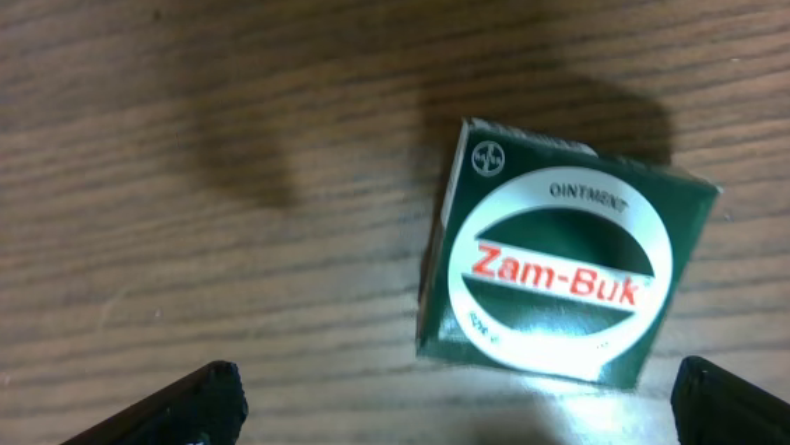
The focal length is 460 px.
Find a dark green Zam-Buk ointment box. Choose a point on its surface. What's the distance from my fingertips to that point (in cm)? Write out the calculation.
Where the fingertips would meet: pixel (442, 382), depth ≈ 9.5 cm
Dark green Zam-Buk ointment box: pixel (565, 235), depth ≈ 10.9 cm
Forward = object depth - fingertip depth = 10.9 - 9.5 = 1.4 cm
Right of the fingertips ≈ 2.9 cm
Down from the fingertips ≈ -3.0 cm
Total distance = sqrt(forward^2 + right^2 + down^2) = sqrt(1.4^2 + 2.9^2 + (-3.0)^2) = 4.4 cm
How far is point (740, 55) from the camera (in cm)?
12.3
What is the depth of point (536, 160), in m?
0.10
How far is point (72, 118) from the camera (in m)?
0.13
